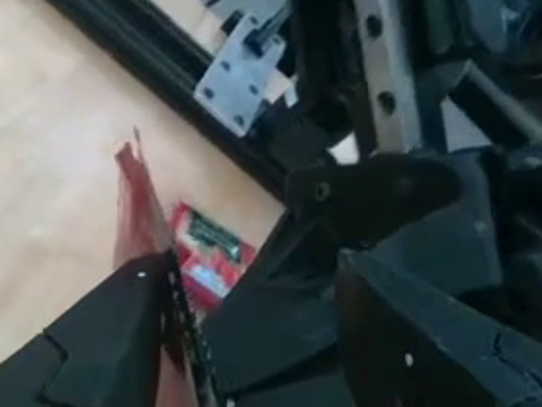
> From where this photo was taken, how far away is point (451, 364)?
7.2 cm.
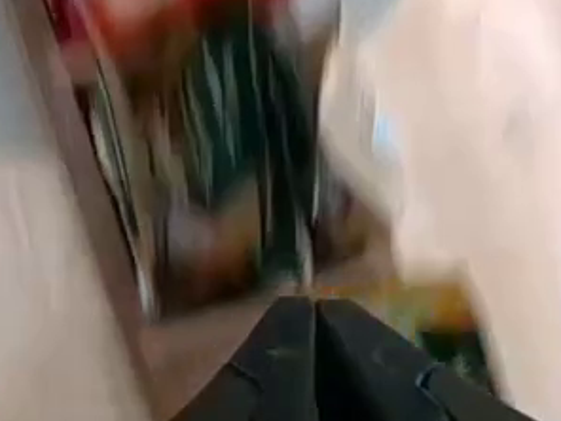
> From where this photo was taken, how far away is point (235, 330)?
14.2 cm.
